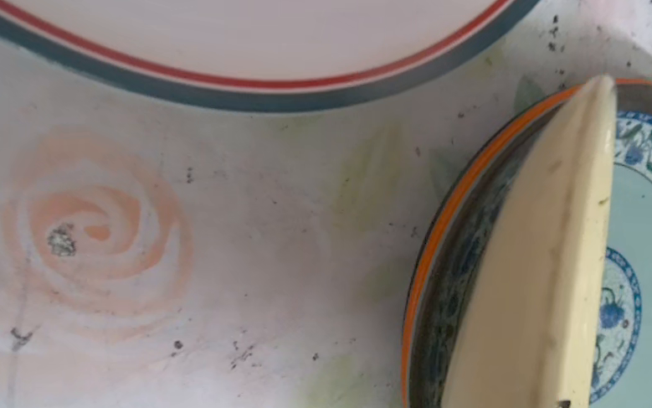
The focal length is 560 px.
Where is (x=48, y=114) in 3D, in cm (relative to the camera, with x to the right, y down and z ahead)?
(-6.2, -1.9, 15.0)

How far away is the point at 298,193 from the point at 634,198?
0.368ft

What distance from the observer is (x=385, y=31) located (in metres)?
0.12

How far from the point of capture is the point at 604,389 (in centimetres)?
18.3

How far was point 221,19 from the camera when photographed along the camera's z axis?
0.12 metres

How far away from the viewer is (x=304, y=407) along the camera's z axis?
17.6 cm

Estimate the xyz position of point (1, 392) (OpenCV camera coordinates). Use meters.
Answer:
(-0.077, 0.044, 0.157)

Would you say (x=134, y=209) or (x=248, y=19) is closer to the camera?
(x=248, y=19)

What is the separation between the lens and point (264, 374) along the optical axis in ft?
0.56

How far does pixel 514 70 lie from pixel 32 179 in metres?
0.14

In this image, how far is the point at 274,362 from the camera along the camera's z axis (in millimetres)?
172

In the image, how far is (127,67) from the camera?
11.2 cm

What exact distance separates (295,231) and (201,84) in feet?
0.20

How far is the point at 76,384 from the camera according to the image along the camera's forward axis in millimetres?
161

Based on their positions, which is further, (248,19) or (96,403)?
(96,403)

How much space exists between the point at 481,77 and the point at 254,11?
0.267ft

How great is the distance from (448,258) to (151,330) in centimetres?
8.1

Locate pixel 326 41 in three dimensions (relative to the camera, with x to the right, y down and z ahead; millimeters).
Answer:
(1, -32, 123)

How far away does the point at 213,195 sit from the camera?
0.16 meters

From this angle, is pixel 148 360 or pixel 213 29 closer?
pixel 213 29

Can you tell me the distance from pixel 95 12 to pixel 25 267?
6.9 cm
